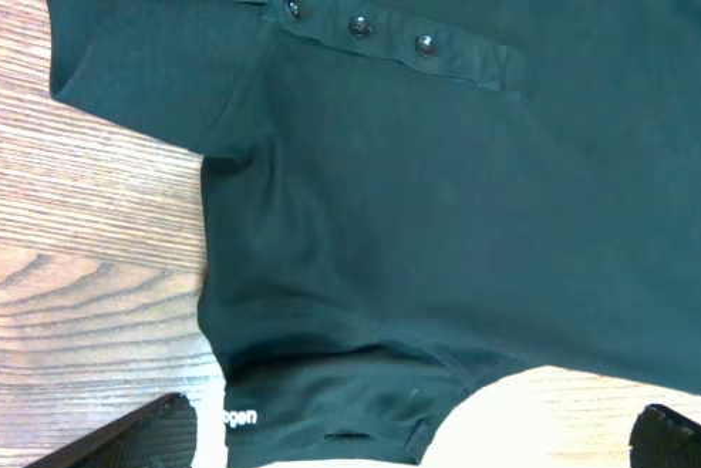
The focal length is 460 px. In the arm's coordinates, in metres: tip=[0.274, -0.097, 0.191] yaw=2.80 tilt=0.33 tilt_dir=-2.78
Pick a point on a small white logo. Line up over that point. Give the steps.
Small white logo: pixel (233, 417)
Spot straight below the gripper: (334, 237)
Gap right in the picture: about -0.063 m
Gap up in the picture: about -0.100 m
Picture right, in the arm's axes = (cos(yaw), sin(yaw)) = (cos(2.80), sin(2.80)) = (-0.942, 0.335)
Picture up, in the arm's axes = (-sin(yaw), cos(yaw)) = (-0.335, -0.942)
Move = gap right * picture right + gap up * picture up = -0.063 * (-0.942, 0.335) + (-0.100) * (-0.335, -0.942) = (0.093, 0.073) m
Goal = tip + move = (0.274, -0.097) + (0.093, 0.073) = (0.367, -0.024) m
Length of the move = sqrt(0.093^2 + 0.073^2) = 0.118 m
Already lined up (within 0.02 m)? 0.118 >= 0.02, so no
